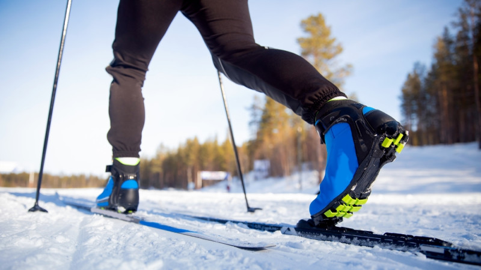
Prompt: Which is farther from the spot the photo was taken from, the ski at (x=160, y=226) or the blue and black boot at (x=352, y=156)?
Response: The ski

